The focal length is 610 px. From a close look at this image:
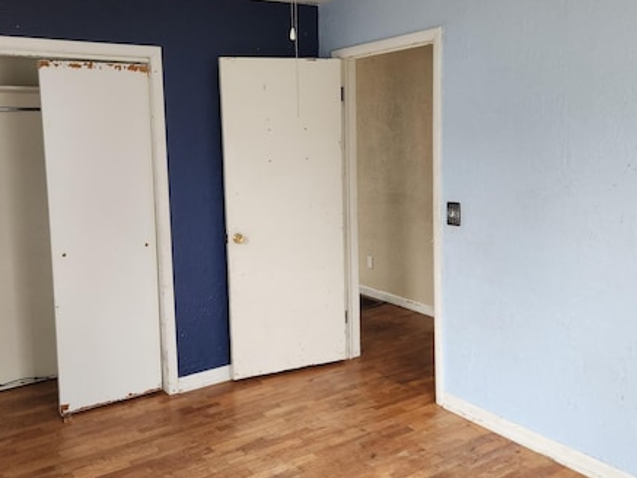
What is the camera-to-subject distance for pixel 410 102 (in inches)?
197

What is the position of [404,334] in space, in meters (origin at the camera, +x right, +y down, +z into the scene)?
(0.62, 0.69, 4.62)

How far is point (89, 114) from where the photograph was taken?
3.14 m

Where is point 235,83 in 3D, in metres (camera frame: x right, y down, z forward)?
(-0.48, -0.89, 3.45)

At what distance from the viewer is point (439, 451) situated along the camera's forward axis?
2.97 meters

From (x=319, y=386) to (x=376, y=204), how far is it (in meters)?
2.23

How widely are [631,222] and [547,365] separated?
30.1 inches

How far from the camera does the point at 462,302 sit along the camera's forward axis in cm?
324

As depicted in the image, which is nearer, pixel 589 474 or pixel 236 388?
pixel 589 474

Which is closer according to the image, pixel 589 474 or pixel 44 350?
pixel 589 474

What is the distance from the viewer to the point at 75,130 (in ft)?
10.2

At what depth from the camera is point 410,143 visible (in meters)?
5.08

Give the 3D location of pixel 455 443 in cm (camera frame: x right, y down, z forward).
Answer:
(64, 96, 305)

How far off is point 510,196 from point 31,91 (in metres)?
2.72

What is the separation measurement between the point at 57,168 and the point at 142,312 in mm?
948

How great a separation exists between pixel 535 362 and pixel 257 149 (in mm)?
1831

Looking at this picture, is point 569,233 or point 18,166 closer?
point 569,233

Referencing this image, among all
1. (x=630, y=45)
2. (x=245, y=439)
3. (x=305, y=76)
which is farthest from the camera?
(x=305, y=76)

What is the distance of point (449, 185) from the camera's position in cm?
320

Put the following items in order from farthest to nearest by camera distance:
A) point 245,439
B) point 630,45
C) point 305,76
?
point 305,76 > point 245,439 > point 630,45

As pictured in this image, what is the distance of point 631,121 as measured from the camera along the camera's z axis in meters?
2.45

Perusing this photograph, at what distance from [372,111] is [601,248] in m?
3.04

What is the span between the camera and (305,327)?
387 cm
